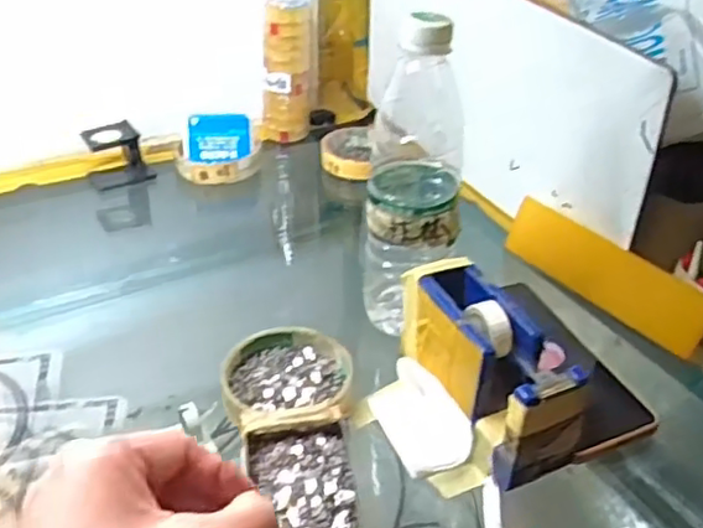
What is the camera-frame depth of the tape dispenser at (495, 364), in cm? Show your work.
Opposite edges: (405, 272), (557, 425)
Real size across the view ~ 13.2 cm
Size in pixels = sqrt((557 - 405)**2 + (425 - 272)**2) = 216 px
Focal length ~ 740 px
Depth = focal length * real size / size in pixels = 740 * 13.2 / 216 = 45.2 cm
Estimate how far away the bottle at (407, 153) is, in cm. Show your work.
Opposite edges: (417, 11), (399, 336)
Real size across the view ~ 22.0 cm
Size in pixels = sqrt((417 - 399)**2 + (336 - 11)**2) = 325 px
Depth = focal length * real size / size in pixels = 740 * 22.0 / 325 = 50.1 cm
